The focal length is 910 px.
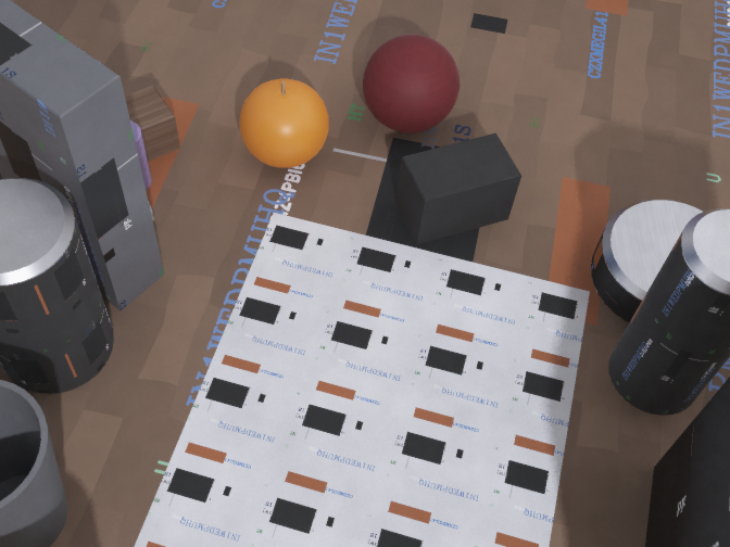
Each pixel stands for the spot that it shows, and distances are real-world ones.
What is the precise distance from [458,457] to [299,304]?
135 mm

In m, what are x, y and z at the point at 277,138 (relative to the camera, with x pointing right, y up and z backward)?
(-0.056, 0.087, -0.586)

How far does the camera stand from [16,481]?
48.8 centimetres

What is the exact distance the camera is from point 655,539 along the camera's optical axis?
47.7cm

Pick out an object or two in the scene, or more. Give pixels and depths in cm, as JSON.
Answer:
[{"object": "box", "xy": [61, 135], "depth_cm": 42.7}, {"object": "ball", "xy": [411, 84], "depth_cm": 59.9}, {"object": "can", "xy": [700, 308], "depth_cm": 44.6}]

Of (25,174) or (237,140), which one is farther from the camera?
(237,140)

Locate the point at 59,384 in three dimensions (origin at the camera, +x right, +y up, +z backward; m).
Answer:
(-0.173, -0.063, -0.510)

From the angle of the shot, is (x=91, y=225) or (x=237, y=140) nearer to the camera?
(x=91, y=225)

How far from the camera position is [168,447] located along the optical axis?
1.668 feet

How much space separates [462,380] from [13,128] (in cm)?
28.7

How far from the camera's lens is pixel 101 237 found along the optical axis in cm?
49.4

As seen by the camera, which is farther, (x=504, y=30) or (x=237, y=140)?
(x=504, y=30)

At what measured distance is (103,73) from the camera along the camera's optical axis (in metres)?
0.431

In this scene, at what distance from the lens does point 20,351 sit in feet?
1.560

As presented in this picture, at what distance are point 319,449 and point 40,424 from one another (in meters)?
0.161

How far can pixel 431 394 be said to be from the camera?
0.536 meters

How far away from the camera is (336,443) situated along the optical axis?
20.30 inches

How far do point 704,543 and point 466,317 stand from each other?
0.207 metres
